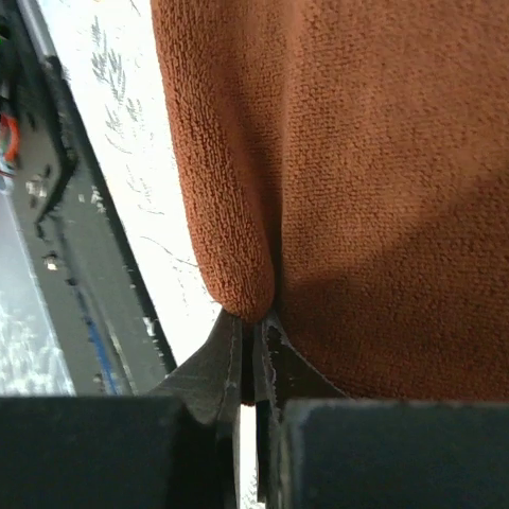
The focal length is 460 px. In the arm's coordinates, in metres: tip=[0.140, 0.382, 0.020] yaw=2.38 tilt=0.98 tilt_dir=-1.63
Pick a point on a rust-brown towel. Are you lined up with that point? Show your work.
Rust-brown towel: at (438, 147)
Where the gripper would land if it went straight down: (253, 312)
Gap right in the image: about 0.056 m
Gap up in the image: about 0.050 m
Image right, in the arm's axes = (cos(yaw), sin(yaw)) = (cos(2.38), sin(2.38)) = (-0.724, 0.690)
Image up, in the arm's axes = (-sin(yaw), cos(yaw)) = (-0.690, -0.724)
Move = gap right * image right + gap up * image up = 0.056 * (-0.724, 0.690) + 0.050 * (-0.690, -0.724) = (-0.075, 0.002) m
Goal = tip + move = (0.140, 0.382) + (-0.075, 0.002) = (0.065, 0.384) m
Distance to move = sqrt((-0.075)^2 + 0.002^2) = 0.075 m
Lined up (within 0.02 m)? 0.075 >= 0.02, so no
